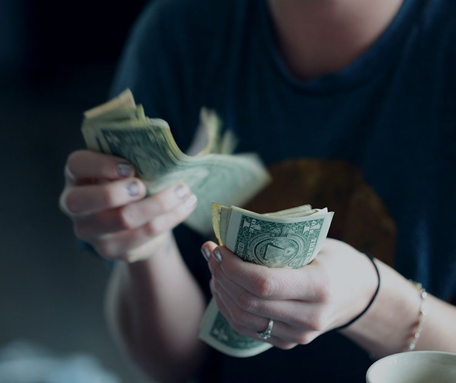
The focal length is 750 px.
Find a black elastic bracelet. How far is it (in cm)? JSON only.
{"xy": [371, 300], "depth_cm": 50.0}
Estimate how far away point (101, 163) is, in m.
0.520
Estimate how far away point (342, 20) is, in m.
0.644
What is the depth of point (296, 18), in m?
0.671
